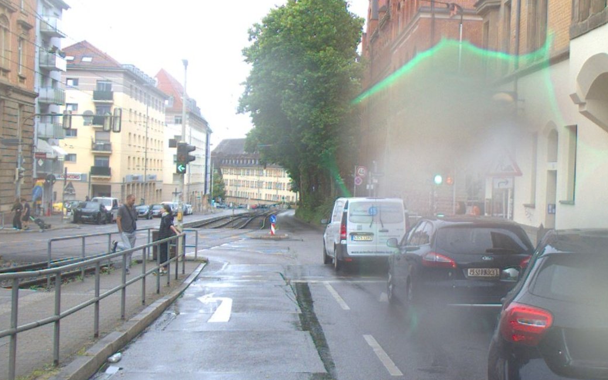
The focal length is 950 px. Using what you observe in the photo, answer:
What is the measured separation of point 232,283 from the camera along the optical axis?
20.4m

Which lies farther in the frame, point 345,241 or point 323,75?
point 323,75

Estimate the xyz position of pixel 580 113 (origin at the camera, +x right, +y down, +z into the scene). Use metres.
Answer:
(6.39, -1.68, 21.59)

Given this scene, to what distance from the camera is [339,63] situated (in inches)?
3085

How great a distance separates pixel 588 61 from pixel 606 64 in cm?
86

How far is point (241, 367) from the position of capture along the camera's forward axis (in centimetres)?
939

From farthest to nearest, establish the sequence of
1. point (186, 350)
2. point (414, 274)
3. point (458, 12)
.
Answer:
point (458, 12), point (414, 274), point (186, 350)

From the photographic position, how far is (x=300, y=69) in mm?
78780

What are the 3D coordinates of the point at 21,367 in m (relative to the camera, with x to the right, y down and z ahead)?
(-2.63, 1.58, 8.97)

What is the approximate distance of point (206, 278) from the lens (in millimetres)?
21917

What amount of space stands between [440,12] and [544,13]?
28.0 meters

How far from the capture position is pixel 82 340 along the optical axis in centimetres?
1082

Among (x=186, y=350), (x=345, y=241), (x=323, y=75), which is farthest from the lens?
(x=323, y=75)

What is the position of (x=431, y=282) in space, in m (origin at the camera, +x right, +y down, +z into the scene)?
(1.65, 1.14, 12.21)

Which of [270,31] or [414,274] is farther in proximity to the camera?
[270,31]

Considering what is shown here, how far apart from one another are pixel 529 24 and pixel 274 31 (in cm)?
5487

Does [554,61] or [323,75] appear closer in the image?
[554,61]

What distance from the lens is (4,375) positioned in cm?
879

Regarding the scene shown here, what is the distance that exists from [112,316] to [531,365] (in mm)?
8815

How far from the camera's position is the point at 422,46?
53.0 m

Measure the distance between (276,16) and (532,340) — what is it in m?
76.2

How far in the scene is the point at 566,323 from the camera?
18.1ft

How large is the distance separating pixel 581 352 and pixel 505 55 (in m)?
25.2
